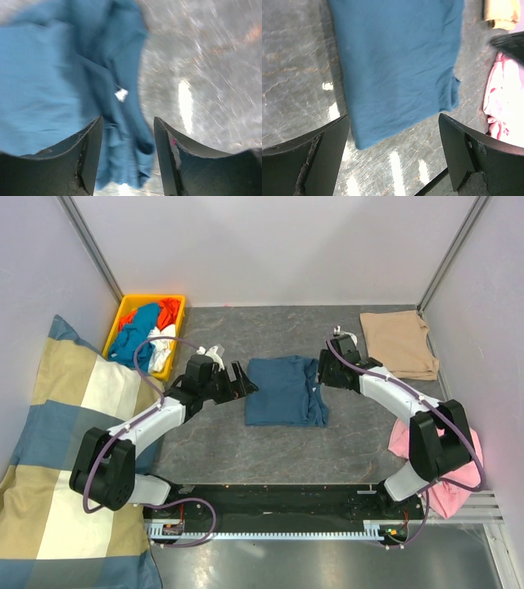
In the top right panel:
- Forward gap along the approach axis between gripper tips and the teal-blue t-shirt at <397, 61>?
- 10.5 cm forward.
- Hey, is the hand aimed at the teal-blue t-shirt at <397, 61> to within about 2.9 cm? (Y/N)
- Y.
